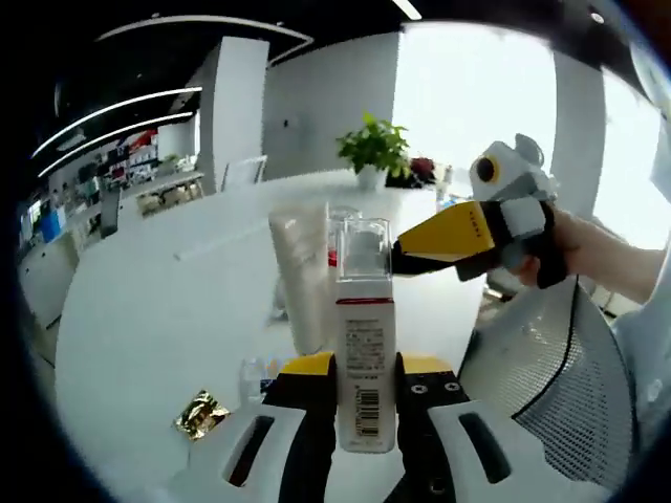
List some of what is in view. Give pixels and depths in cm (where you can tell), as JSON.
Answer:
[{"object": "small gold sachet", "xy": [201, 413], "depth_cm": 14.8}, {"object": "white pump bottle", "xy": [365, 356], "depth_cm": 9.0}, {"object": "white table", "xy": [147, 314]}, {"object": "white tube", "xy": [304, 275], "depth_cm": 17.0}]

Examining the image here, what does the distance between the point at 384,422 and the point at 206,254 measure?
0.509 meters

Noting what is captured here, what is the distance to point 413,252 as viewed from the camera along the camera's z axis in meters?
0.099

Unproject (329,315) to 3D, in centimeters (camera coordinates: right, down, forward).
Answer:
(-2.8, 5.8, 21.5)

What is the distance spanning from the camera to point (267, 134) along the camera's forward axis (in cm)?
271.4

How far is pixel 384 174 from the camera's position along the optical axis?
1022 millimetres

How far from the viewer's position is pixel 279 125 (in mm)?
2607

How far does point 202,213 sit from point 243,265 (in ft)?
1.558

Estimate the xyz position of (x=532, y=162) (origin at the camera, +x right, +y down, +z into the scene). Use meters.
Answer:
(0.152, -0.083, 0.136)

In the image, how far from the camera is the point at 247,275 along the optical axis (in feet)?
1.245

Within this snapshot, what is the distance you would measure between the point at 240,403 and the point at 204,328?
136mm

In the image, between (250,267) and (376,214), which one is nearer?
(250,267)

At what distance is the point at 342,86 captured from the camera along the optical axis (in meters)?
2.056

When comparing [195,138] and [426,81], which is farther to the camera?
[195,138]

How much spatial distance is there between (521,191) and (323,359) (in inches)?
7.39

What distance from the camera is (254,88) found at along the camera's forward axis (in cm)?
187.4

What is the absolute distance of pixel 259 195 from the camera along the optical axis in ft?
2.883

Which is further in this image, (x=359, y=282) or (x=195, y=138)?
(x=195, y=138)
